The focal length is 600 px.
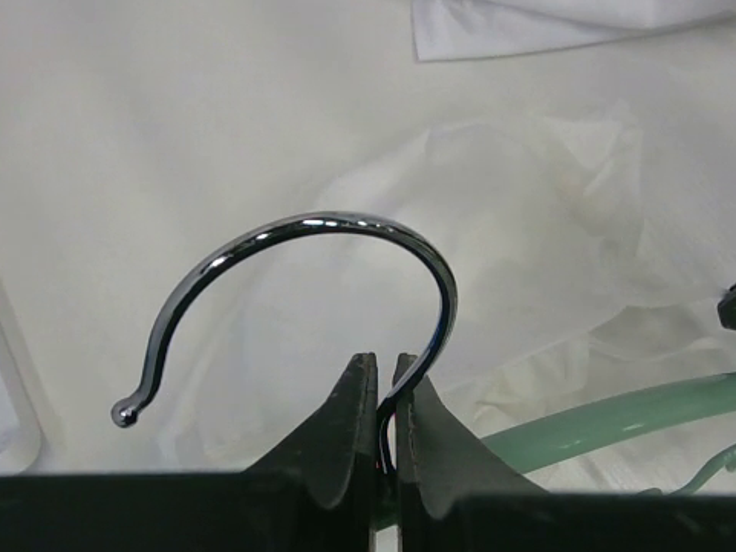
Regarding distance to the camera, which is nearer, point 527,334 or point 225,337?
point 527,334

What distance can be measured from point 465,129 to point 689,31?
16.1 cm

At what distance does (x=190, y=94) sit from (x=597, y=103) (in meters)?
0.248

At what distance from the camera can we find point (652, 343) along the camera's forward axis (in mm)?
315

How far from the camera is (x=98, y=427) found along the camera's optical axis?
312mm

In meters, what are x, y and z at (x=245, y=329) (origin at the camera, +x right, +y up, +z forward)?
(-0.066, -0.029, 0.325)

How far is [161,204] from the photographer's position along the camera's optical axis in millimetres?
350

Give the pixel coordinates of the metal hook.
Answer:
(329, 225)

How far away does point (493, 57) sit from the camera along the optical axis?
1.221 feet

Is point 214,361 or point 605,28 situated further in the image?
point 605,28

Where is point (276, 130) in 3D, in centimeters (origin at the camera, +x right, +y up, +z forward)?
(-5.5, 8.7, 36.2)

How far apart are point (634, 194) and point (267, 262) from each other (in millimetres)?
212

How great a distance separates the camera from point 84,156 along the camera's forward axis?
0.361m

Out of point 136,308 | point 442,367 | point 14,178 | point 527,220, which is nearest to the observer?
point 442,367

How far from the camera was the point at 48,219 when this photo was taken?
349 millimetres

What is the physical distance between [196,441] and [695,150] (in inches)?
12.87

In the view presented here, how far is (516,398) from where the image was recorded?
29.2cm

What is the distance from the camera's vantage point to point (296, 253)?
0.337 m
